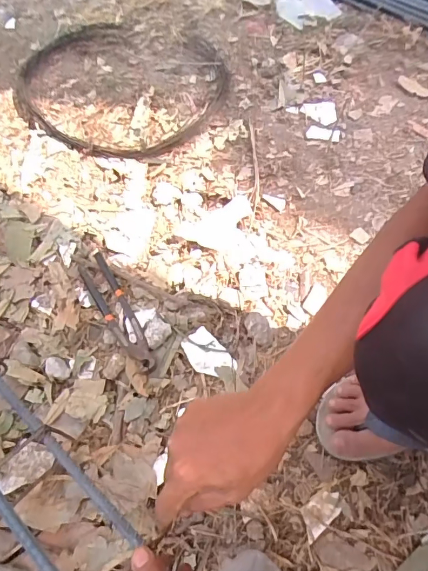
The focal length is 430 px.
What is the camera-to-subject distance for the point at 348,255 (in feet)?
2.193

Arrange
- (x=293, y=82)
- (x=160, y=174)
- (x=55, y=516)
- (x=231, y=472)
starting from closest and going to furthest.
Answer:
(x=231, y=472), (x=55, y=516), (x=160, y=174), (x=293, y=82)

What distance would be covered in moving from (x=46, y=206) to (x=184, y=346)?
1.172ft

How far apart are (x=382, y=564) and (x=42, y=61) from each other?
100.5cm

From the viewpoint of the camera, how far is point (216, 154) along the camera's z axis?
0.772 m

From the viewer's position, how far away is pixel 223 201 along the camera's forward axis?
71.2cm

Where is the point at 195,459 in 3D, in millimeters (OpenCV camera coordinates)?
(-14, 139, 331)

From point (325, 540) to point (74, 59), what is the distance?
920 millimetres

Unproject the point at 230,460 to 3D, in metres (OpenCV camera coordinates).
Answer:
(0.013, 0.140, 0.331)

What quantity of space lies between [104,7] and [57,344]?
73.1 centimetres

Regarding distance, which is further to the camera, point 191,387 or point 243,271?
point 243,271

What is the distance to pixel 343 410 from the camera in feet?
1.732

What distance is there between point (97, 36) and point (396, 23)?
60.4 cm

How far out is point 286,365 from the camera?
0.354m

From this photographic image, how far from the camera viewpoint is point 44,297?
26.08 inches

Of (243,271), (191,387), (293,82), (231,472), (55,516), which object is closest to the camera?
(231,472)

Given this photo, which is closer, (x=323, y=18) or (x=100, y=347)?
(x=100, y=347)

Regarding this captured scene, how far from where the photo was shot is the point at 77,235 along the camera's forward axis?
71.5cm

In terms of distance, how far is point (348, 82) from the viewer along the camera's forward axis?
84.2 cm

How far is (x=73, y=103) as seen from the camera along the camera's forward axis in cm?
83.6

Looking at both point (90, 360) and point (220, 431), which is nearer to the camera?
point (220, 431)

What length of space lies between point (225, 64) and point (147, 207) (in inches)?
13.41

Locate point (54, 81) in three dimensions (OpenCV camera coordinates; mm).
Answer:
(-308, -392, 851)
